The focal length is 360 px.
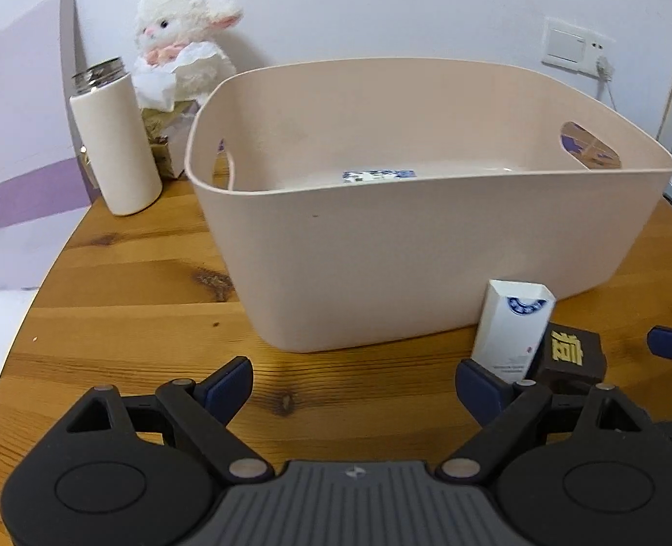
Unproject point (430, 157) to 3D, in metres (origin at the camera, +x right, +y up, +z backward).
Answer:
(0.092, 0.114, -0.336)

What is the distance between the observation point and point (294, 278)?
150 millimetres

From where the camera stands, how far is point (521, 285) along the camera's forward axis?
0.545 ft

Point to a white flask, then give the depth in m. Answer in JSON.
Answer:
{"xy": [114, 137], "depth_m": 0.272}

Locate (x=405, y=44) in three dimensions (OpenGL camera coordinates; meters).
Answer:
(0.104, 0.361, -0.480)

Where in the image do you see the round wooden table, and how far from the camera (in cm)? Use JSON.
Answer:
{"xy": [136, 308], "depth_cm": 24.2}

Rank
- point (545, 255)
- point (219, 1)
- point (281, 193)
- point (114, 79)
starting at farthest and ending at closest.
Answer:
1. point (219, 1)
2. point (114, 79)
3. point (545, 255)
4. point (281, 193)

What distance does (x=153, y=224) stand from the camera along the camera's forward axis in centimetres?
31.5

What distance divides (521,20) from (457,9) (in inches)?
4.62

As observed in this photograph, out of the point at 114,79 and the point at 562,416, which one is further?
the point at 114,79

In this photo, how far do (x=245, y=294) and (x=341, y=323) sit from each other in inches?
1.97

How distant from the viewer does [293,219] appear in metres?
0.125

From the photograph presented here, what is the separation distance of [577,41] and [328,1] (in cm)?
44.1

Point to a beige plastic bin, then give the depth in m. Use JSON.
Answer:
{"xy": [428, 249], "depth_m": 0.147}

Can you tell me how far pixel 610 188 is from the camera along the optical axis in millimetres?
136

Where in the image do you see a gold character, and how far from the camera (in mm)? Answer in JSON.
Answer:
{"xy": [572, 356], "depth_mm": 161}

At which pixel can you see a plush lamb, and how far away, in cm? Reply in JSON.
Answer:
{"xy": [185, 50], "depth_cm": 36.1}

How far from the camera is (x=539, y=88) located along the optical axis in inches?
10.79

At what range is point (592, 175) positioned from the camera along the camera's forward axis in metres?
0.127

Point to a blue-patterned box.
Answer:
[378,176]

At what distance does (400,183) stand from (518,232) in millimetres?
68

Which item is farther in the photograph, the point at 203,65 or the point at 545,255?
the point at 203,65

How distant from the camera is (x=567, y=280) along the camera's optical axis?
0.197 metres
